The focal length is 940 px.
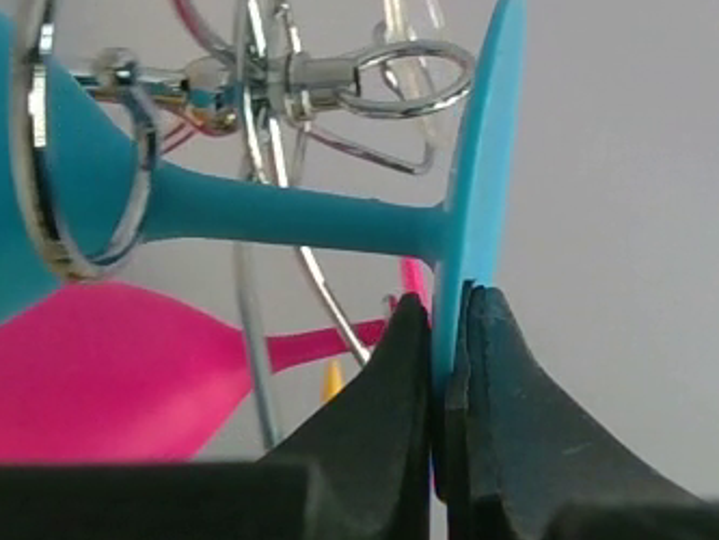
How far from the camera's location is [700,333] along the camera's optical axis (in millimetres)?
735

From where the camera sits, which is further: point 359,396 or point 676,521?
point 359,396

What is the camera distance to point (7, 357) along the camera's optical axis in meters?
0.295

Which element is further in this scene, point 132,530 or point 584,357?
point 584,357

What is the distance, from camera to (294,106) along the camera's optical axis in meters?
0.234

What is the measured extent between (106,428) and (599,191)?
1.622 ft

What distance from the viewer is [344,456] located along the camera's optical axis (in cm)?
8.4

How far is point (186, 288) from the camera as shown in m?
0.803

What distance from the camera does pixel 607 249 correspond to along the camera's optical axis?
71.8 centimetres

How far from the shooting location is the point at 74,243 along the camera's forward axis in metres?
0.133

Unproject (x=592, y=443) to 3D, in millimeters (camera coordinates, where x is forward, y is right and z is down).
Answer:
(86, 22, 16)

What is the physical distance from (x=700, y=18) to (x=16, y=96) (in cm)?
60.3

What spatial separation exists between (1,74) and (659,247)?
647mm

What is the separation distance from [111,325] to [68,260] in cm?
17.6

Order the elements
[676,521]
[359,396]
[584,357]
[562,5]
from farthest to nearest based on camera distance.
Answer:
[584,357]
[562,5]
[359,396]
[676,521]

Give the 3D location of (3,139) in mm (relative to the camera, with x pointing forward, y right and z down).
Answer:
(128, -47, -18)

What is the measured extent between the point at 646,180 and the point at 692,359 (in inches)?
6.33

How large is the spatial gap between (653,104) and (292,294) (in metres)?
0.330

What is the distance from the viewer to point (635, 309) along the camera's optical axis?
736 millimetres

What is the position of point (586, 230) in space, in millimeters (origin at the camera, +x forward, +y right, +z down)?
(716, 178, -31)

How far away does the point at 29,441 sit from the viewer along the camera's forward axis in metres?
0.289

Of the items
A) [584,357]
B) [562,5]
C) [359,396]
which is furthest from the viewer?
[584,357]
